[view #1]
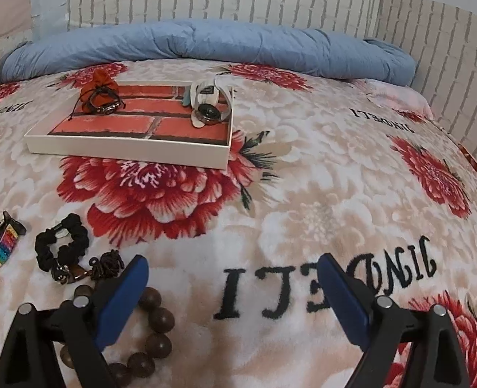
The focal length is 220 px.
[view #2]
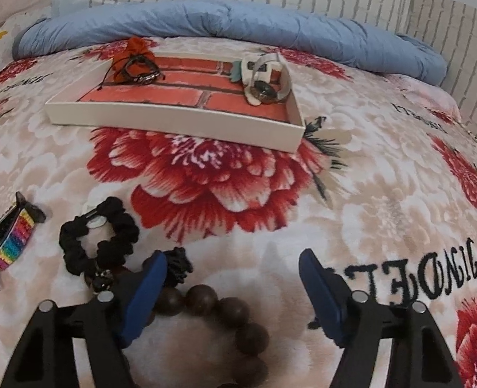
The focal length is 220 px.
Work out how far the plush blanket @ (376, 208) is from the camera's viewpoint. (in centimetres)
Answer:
~20.5 centimetres
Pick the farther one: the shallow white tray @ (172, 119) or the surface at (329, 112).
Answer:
The surface at (329, 112)
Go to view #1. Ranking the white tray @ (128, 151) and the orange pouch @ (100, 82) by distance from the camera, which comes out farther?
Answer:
The orange pouch
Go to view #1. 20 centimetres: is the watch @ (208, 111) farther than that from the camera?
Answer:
Yep
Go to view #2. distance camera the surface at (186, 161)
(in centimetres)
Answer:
~21.0 centimetres
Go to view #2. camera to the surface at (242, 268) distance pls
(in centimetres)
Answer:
~14.8 centimetres
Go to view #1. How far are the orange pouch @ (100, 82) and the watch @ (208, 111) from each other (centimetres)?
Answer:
~24.8 centimetres
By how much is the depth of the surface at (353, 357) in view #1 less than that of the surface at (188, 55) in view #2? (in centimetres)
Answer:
24.0 centimetres
